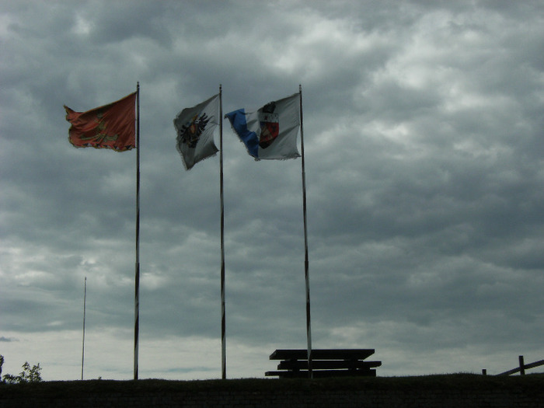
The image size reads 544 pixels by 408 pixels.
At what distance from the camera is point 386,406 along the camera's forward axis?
20.8m

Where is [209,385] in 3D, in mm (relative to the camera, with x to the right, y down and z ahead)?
(-2026, 5863, 21031)

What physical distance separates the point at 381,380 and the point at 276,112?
10417mm

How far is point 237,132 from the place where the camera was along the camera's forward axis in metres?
24.5

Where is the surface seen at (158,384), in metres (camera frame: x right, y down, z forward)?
(-3.69, 5.89, 21.20)

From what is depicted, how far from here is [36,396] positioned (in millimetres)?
20984

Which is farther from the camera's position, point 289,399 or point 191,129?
point 191,129

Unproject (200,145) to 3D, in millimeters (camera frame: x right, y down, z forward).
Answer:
(-2673, -2191, 24422)

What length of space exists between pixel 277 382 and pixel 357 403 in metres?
2.65

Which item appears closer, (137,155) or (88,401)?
(88,401)

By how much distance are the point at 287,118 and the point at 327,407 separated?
1057 centimetres

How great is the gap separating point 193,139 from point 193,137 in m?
0.07

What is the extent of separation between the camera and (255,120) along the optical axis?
80.2 feet

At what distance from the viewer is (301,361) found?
2361cm

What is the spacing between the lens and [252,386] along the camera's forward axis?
2098 centimetres

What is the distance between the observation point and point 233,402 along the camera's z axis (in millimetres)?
20688

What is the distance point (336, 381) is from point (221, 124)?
409 inches

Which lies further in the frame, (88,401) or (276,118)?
(276,118)

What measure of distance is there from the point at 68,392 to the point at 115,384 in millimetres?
1508

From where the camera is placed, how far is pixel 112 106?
24797 millimetres

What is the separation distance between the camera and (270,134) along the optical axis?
80.1ft
